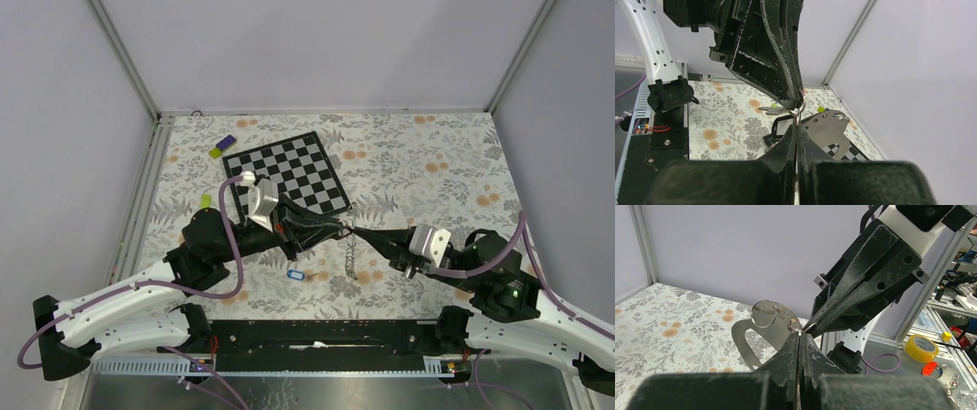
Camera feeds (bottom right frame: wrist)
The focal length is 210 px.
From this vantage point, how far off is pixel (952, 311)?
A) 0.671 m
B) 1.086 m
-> B)
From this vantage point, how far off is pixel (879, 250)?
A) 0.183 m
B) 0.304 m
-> A)
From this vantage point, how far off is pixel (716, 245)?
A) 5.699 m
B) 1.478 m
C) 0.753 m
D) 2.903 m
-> C)
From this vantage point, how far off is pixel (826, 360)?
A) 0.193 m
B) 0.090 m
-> B)
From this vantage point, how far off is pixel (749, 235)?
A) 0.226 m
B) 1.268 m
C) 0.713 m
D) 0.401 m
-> C)
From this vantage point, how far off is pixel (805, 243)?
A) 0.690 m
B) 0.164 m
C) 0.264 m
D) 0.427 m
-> A)
